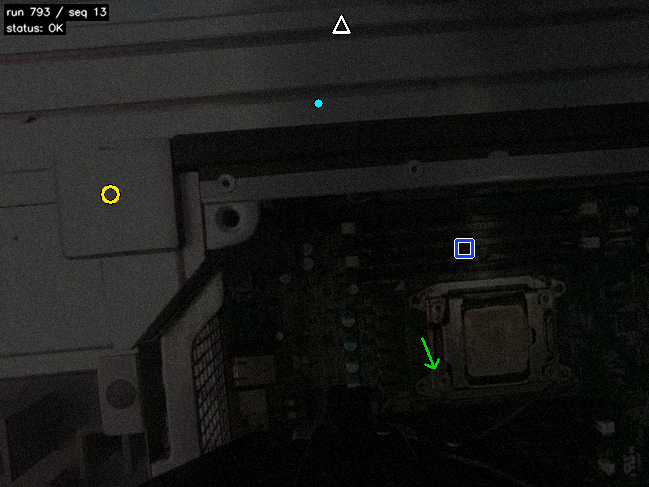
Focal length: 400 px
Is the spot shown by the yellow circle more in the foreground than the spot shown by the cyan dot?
Yes

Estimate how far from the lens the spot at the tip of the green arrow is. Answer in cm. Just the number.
25.5

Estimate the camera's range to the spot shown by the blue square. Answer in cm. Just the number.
25.7

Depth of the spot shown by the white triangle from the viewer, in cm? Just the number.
27.6

